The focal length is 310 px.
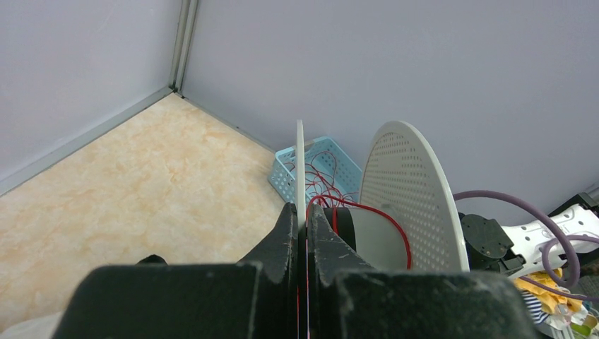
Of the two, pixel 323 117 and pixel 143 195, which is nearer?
pixel 143 195

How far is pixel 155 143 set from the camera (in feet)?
2.256

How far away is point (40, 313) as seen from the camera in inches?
16.39

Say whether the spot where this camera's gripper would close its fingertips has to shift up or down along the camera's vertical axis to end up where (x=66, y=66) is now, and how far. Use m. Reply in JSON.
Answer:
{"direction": "up", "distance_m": 0.196}

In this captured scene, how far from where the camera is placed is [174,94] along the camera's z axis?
2.693 feet

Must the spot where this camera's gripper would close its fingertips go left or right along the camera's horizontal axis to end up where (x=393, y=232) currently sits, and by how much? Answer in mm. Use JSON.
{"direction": "right", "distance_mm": 53}

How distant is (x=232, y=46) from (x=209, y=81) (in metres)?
0.135

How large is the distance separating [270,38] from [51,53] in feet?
1.396

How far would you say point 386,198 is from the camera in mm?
199

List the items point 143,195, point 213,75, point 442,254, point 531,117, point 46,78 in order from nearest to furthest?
point 442,254, point 46,78, point 143,195, point 531,117, point 213,75

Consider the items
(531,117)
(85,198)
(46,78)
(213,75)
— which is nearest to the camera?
(46,78)

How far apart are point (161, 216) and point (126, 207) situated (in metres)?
0.063

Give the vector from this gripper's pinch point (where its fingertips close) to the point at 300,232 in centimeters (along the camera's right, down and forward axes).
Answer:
(-0.1, 0.2, -4.3)

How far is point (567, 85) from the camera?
593 mm

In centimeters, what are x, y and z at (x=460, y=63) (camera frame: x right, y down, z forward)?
(32.5, -22.1, 63.3)

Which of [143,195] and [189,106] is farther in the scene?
[189,106]

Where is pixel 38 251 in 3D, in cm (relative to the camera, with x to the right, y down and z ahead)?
(-40.6, 12.4, 46.0)

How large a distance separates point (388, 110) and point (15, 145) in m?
0.735

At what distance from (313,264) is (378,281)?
0.047m

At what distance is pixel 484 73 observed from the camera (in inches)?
24.74

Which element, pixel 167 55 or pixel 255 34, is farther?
pixel 167 55

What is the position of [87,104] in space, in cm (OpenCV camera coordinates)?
(-43.5, -13.1, 60.7)

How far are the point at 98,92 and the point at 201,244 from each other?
1.235 ft

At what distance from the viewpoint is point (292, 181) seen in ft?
2.254

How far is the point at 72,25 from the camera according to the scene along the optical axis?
1.589 ft

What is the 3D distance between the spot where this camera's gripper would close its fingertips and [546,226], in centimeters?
46.5

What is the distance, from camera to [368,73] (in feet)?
2.310
